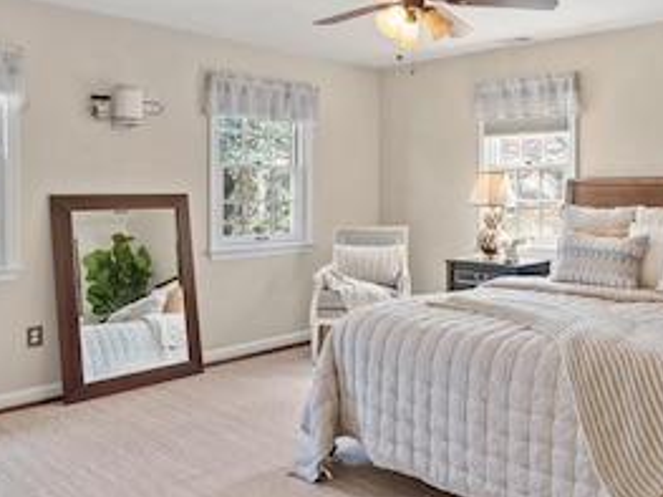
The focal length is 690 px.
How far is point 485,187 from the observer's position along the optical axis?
5.02 m

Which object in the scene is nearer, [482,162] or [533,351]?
[533,351]

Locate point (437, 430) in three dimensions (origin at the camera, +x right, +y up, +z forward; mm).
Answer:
(444, -718, 2782)

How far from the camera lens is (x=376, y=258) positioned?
546 centimetres

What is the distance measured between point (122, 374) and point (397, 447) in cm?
253

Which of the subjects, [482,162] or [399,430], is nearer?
[399,430]

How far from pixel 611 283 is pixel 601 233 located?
1.65ft

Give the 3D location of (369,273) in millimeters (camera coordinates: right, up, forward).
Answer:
(341, -184, 5457)

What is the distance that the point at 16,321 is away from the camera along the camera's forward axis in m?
4.75

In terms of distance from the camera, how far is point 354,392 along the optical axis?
10.5 feet

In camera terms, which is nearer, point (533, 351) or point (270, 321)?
point (533, 351)

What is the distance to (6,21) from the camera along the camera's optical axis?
456 centimetres

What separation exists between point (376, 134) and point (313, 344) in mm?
2222

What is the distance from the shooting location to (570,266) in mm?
3828

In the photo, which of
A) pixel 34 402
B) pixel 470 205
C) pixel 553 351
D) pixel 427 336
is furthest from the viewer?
pixel 470 205

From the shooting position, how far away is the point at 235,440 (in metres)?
3.84

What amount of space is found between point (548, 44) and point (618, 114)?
33.9 inches

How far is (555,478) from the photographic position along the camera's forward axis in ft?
7.70

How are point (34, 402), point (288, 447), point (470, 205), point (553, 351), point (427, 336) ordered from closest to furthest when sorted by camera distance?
1. point (553, 351)
2. point (427, 336)
3. point (288, 447)
4. point (34, 402)
5. point (470, 205)

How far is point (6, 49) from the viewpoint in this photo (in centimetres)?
453

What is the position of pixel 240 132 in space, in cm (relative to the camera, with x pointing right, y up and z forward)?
(-65, 93, 565)

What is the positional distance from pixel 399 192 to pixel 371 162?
1.32ft

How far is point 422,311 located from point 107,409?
231 cm
